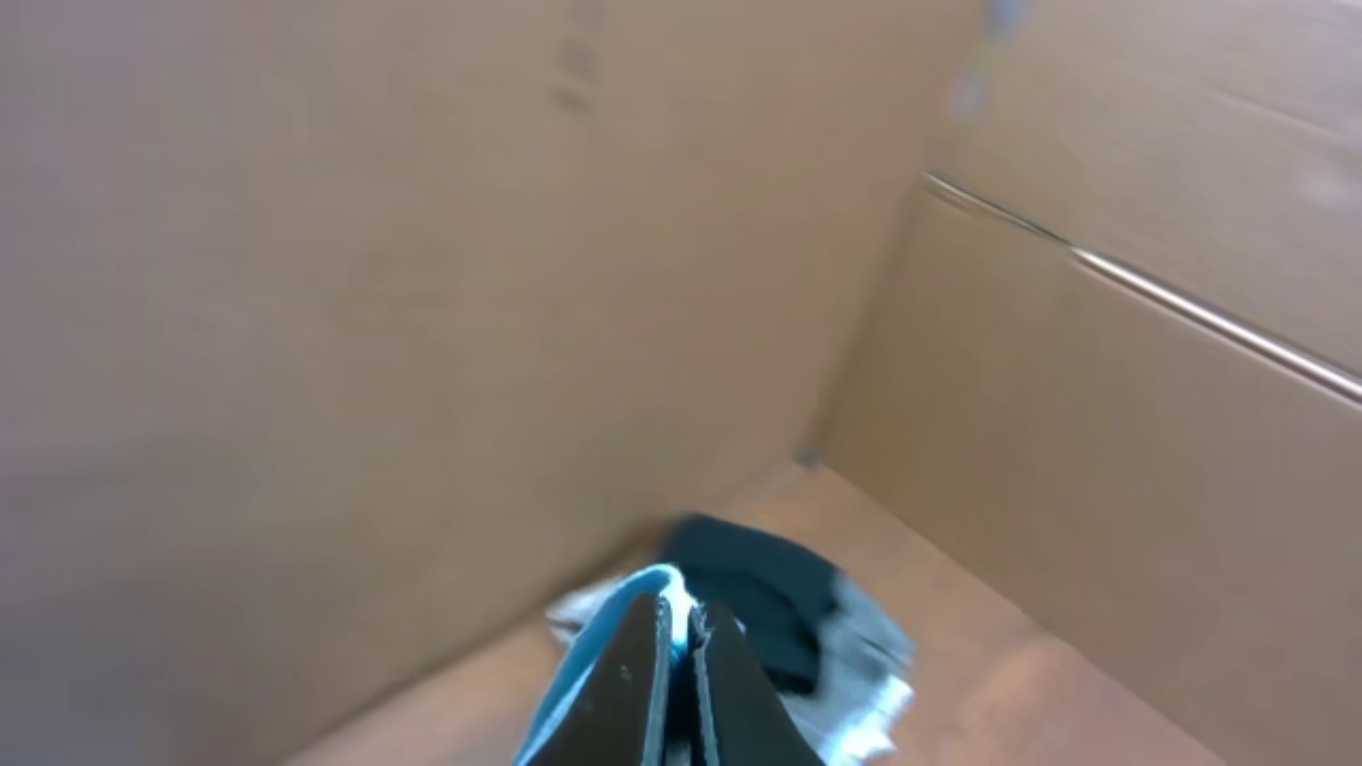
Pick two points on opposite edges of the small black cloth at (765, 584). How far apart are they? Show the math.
Actual size ≈ 18.6 cm
Edge pixels: (702, 515), (818, 642)
Apparent size = √((818 - 702)² + (642 - 515)²) = 172 px
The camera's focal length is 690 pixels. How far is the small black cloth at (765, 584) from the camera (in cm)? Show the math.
Depth = focal length · actual size / apparent size = 690 · 18.6 / 172 = 74.6 cm
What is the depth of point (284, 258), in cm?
33.3
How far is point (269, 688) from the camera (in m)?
0.512
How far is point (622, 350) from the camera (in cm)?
59.6
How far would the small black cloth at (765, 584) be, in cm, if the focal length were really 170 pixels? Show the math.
Depth = focal length · actual size / apparent size = 170 · 18.6 / 172 = 18.4 cm
